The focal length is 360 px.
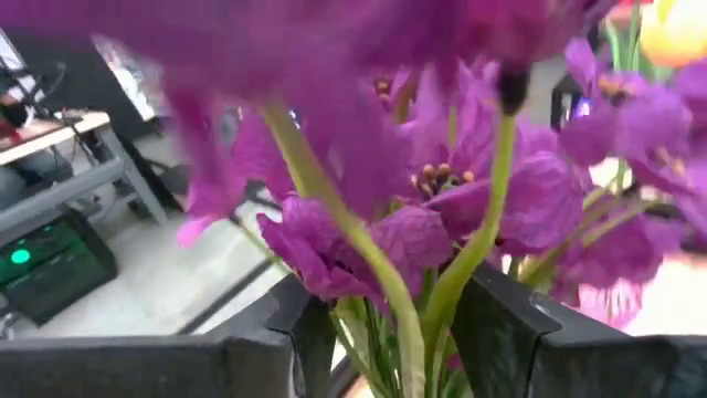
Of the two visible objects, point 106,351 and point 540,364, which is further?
point 540,364

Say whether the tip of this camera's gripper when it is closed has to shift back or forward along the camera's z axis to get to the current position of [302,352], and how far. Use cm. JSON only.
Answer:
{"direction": "back", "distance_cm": 4.6}

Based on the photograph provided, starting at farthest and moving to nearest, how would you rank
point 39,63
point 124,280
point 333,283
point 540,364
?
point 39,63, point 124,280, point 333,283, point 540,364

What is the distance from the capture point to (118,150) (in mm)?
2379

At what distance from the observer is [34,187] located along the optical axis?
225.6cm

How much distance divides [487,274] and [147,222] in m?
3.173

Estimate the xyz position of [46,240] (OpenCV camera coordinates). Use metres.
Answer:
(-1.754, 0.215, 2.002)

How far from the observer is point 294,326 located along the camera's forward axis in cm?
6.1

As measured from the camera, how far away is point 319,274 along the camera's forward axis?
0.078 metres

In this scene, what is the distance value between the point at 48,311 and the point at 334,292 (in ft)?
8.834

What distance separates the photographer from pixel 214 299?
1.851 meters

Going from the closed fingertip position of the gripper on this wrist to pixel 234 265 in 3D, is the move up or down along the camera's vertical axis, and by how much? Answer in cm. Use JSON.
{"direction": "down", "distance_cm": 34.4}

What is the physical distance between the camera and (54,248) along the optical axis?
79.98 inches

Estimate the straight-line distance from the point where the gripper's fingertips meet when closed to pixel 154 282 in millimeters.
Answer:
2375

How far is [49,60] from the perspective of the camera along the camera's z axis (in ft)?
8.763

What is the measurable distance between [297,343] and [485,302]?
4.0 centimetres

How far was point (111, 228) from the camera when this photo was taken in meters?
2.827

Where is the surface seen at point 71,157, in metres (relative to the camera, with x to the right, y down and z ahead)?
(-1.948, -0.306, 2.413)

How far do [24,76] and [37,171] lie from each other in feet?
2.242

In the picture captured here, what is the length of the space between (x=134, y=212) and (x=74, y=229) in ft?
3.019

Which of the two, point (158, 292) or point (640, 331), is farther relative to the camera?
point (158, 292)

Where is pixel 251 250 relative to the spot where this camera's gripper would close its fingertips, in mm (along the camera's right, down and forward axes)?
(-642, 267, 2029)

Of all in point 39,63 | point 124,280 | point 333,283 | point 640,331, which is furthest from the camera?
point 39,63

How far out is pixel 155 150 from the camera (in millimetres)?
4276

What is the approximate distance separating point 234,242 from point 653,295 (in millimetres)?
2174

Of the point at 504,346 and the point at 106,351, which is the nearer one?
the point at 106,351

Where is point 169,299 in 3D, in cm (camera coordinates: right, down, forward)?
(-102.1, 52.6, 193.8)
